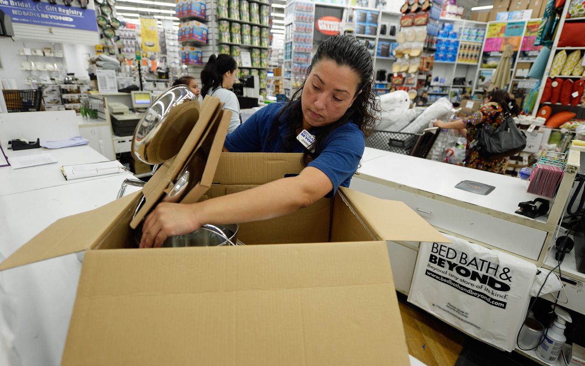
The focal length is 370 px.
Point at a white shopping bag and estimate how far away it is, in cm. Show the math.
Pixel: (474, 288)
Edge pixels: (417, 261), (524, 313)
Size in the image = √((524 − 417)² + (313 − 261)²) = 119 px
Real size ≈ 52.9 cm
Depth = focal length × real size / size in the image = 370 × 52.9 / 119 = 164.5 cm
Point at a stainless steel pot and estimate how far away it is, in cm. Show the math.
Pixel: (201, 236)
Edge pixels: (135, 239), (236, 235)
Size in the image = √((236 − 135)² + (239 − 235)²) = 101 px
Real size ≈ 28.8 cm
Depth = focal length × real size / size in the image = 370 × 28.8 / 101 = 105.5 cm
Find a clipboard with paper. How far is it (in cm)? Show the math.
Pixel: (92, 169)
Edge pixels: (61, 172), (125, 167)
Size in the image = √((125 − 61)² + (172 − 167)²) = 64 px
Real size ≈ 32.8 cm
Depth = focal length × real size / size in the image = 370 × 32.8 / 64 = 189.6 cm
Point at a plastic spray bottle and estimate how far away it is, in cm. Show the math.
Pixel: (554, 337)
Edge pixels: (545, 361), (564, 310)
Size in the image = √((564 − 545)² + (361 − 310)²) = 54 px
Real size ≈ 22.9 cm
Depth = focal length × real size / size in the image = 370 × 22.9 / 54 = 156.9 cm
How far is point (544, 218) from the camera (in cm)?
149.4
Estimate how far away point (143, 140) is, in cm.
83.0
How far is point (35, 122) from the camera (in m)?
2.418
